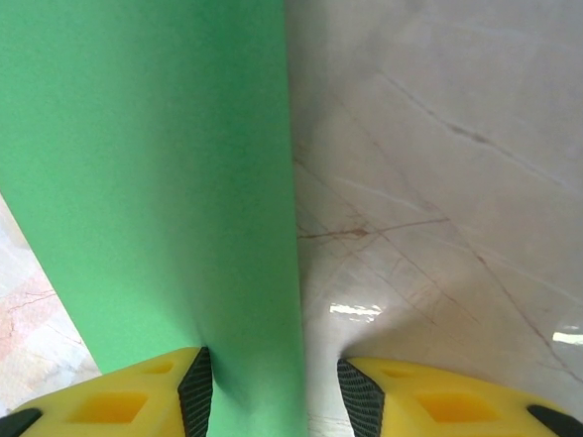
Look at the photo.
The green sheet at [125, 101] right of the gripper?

No

